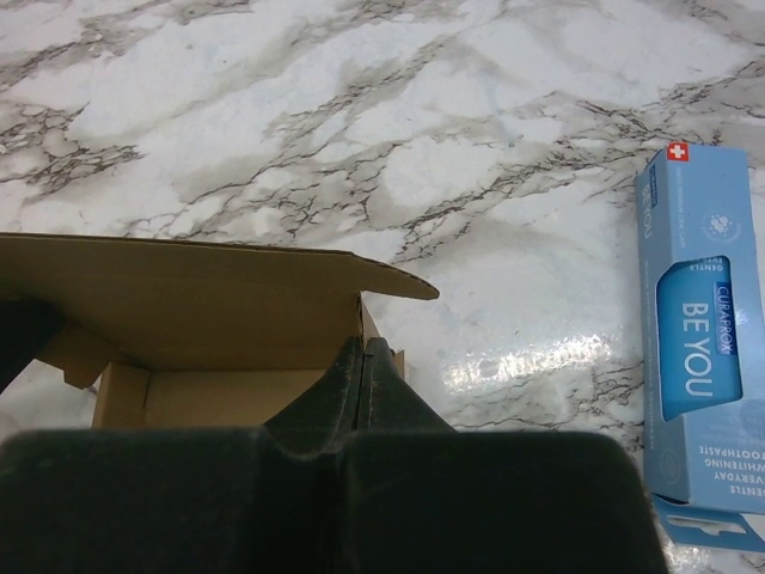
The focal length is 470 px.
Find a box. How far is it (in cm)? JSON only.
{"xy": [705, 451], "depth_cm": 18.0}
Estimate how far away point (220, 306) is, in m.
0.157
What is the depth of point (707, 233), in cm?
20.5
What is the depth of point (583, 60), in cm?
27.7
